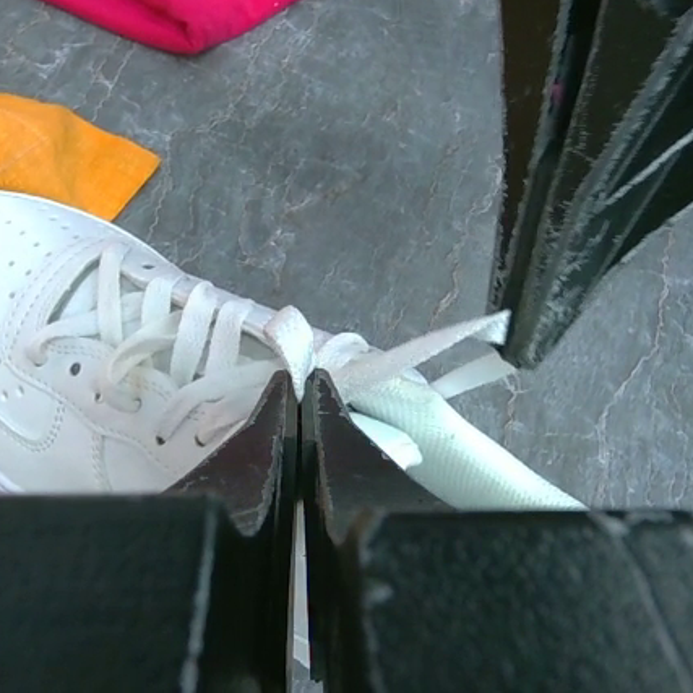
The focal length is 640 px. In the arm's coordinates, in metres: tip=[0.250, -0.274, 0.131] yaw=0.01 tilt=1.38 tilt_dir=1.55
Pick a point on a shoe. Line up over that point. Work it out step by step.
Shoe: pixel (67, 364)
Going straight down, the gripper lands at: (255, 495)
Gap right in the picture ≈ -0.064 m
Gap up in the picture ≈ 0.022 m
Picture right, in the arm's axes = (cos(yaw), sin(yaw)) = (cos(0.01), sin(0.01)) = (1.000, 0.010)
Picture up, in the arm's axes = (-sin(yaw), cos(yaw)) = (-0.010, 1.000)
Move = gap right × picture right + gap up × picture up = -0.064 × (1.000, 0.010) + 0.022 × (-0.010, 1.000) = (-0.064, 0.021) m
Goal = tip + move = (0.250, -0.274) + (-0.064, 0.021) = (0.186, -0.253) m
Distance to move = √((-0.064)² + 0.021²) = 0.067 m
Already lined up (within 0.02 m)? 0.067 ≥ 0.02, so no
